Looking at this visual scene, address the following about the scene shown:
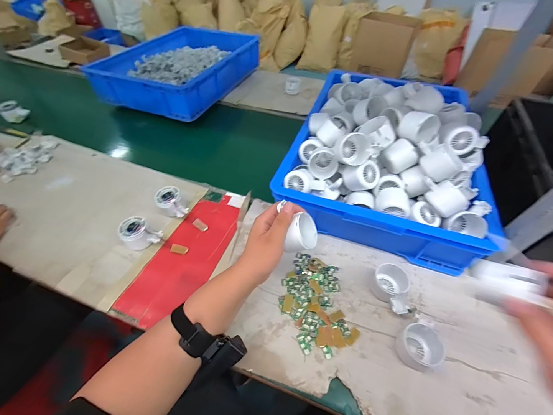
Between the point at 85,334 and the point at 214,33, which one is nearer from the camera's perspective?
the point at 85,334

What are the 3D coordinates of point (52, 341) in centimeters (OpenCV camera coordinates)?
(-55.0, 32.8, 60.7)

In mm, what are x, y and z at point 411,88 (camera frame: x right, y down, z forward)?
(275, -243, 504)

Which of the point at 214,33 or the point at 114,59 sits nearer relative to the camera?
the point at 114,59

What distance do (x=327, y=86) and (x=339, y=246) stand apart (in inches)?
20.39

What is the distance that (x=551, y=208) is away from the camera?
14.04 inches

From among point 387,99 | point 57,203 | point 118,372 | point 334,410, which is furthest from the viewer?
point 57,203

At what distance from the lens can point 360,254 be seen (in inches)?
20.91

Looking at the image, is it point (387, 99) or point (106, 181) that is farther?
point (106, 181)

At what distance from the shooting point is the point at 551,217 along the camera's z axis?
0.362 m

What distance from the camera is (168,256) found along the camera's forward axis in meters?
0.519

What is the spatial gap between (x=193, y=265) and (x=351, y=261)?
33.0cm

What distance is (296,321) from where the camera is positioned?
439 mm

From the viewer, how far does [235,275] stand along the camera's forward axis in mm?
356

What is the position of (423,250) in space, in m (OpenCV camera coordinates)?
(0.289, 0.084, 0.486)

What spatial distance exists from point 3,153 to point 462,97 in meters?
1.342

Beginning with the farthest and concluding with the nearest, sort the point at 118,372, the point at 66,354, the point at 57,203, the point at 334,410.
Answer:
the point at 66,354 → the point at 57,203 → the point at 334,410 → the point at 118,372

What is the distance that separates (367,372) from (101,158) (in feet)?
2.790

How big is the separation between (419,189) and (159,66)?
1.058m

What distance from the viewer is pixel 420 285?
48.7cm

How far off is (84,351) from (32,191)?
488 mm

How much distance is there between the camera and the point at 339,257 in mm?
526

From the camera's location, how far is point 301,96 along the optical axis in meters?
0.988
